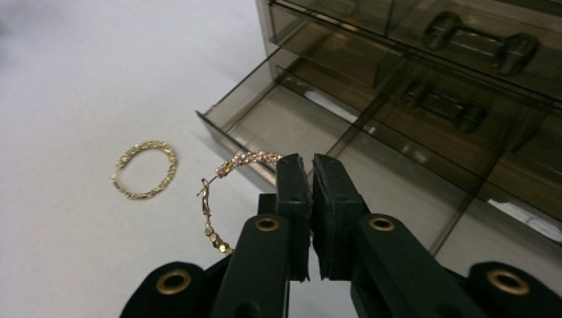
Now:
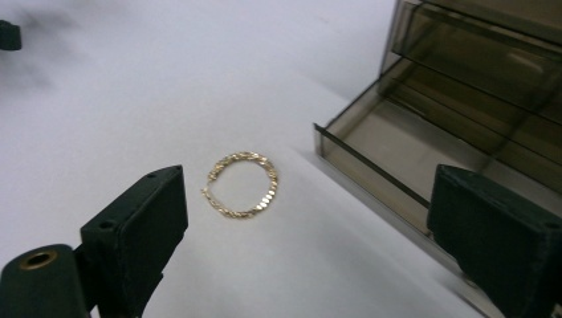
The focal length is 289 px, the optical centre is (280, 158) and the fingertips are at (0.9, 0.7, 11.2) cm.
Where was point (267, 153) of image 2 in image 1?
[172, 141]
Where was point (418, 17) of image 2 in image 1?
[280, 13]
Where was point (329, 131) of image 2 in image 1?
[208, 118]
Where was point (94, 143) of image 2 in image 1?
[19, 143]
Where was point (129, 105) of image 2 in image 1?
[54, 105]
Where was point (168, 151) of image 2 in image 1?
[85, 146]
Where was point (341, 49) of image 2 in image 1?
[250, 41]
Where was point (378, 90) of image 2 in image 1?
[272, 77]
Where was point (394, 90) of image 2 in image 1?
[286, 76]
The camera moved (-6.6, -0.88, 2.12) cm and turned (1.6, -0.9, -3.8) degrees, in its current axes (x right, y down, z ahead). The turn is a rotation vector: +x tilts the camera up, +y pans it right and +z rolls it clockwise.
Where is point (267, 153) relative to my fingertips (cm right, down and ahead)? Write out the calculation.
In image 1: (172, 141)
Lens distortion: small
Without the rotation = (172, 141) rotated by (-1.6, 0.9, 3.8) degrees = (178, 142)
Shift in x = 178 − 267 = -89 px
Pixels from centre = 178 − 280 = -102 px
Depth = (focal length × move right − pixels from centre × move ahead) / shift = (289 × (-6.6) − (-102) × 2.12) / (-89) = (-1907.4 − (-216.24)) / (-89) = -1691.16 / (-89) = 19.0 cm
Right of the camera = (x − centre x) × depth / focal length = (267 − 280) × 19.0 / 289 = -0.9 cm
Down from the camera = (y − centre y) × depth / focal length = (153 − 158) × 19.0 / 289 = -0.3 cm
Offset = (right, down, depth) − fingertips = (-0.9, -0.3, 19.0) − (0.9, 0.7, 11.2) = (-1.8, -1.0, 7.8) cm
Between the fingers? no
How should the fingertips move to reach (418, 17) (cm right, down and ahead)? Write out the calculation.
In image 1: (280, 13)
Lens distortion: small
Without the rotation = (280, 13) rotated by (-1.6, 0.9, 3.8) degrees = (294, 23)
Shift in x = 294 − 418 = -124 px
Pixels from centre = 294 − 280 = 14 px
Depth = (focal length × move right − pixels from centre × move ahead) / shift = (289 × (-6.6) − 14 × 2.12) / (-124) = (-1907.4 − 29.68) / (-124) = -1937.08 / (-124) = 15.6 cm
Right of the camera = (x − centre x) × depth / focal length = (418 − 280) × 15.6 / 289 = 7.4 cm
Down from the camera = (y − centre y) × depth / focal length = (17 − 158) × 15.6 / 289 = -7.6 cm
Offset = (right, down, depth) − fingertips = (7.4, -7.6, 15.6) − (0.9, 0.7, 11.2) = (6.5, -8.3, 4.4) cm
Between the fingers? no
